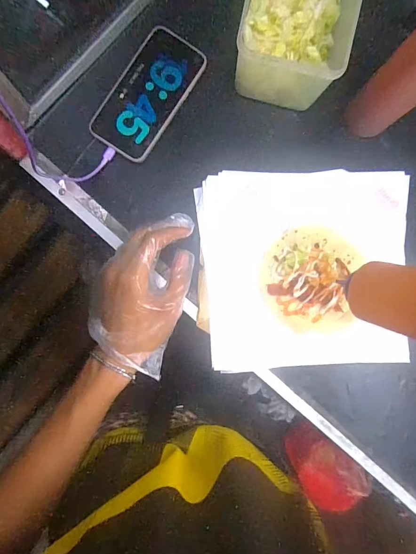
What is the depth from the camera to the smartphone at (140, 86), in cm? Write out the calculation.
Edges: (184, 40), (112, 149)
Physical span parallel to the image plane: about 17.3 cm
Apparent span = sqrt((184 - 112)^2 + (149 - 40)^2) = 131 px
Focal length: about 350 px
Distance = focal length * physical span / apparent span = 350 * 17.3 / 131 = 46.2 cm
